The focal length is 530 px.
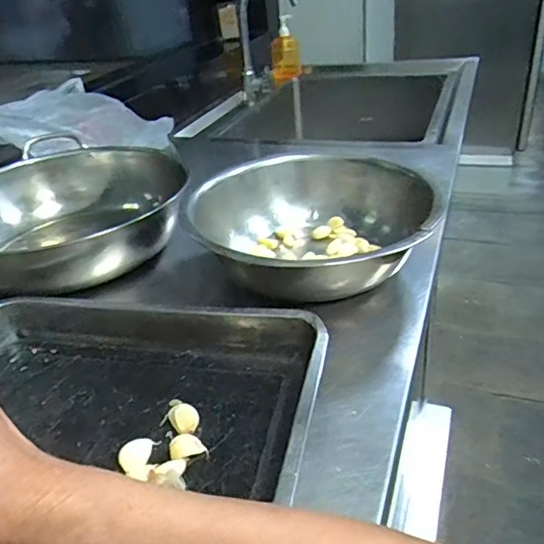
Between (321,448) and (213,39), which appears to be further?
(213,39)

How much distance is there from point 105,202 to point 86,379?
1.155ft

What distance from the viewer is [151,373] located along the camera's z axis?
526 mm

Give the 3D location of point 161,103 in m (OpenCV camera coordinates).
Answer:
(-0.294, -0.450, 1.403)

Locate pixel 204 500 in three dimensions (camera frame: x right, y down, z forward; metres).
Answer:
(-0.035, 0.118, 0.273)

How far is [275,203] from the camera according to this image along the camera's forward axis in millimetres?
693

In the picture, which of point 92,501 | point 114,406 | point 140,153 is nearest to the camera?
point 92,501

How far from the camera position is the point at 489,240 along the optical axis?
1.912 m

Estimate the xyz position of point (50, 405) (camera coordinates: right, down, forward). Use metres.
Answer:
(-0.208, 0.126, 0.493)

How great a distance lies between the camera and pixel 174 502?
0.860 feet

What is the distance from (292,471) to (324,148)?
0.931 m

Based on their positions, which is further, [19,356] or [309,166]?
[309,166]

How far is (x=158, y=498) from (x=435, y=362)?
49.06 inches

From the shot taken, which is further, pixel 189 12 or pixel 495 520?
pixel 189 12

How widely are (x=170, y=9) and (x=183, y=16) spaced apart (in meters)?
0.054

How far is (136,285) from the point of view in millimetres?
744

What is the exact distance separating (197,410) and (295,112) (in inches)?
45.06

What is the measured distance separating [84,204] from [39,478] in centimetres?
61.8

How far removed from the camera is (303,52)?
1.487 metres

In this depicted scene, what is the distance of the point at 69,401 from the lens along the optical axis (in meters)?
0.499

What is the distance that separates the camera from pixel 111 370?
533 mm

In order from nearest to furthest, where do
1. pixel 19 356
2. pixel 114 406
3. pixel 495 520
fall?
pixel 114 406
pixel 19 356
pixel 495 520

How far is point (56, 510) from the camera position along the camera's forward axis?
0.234m
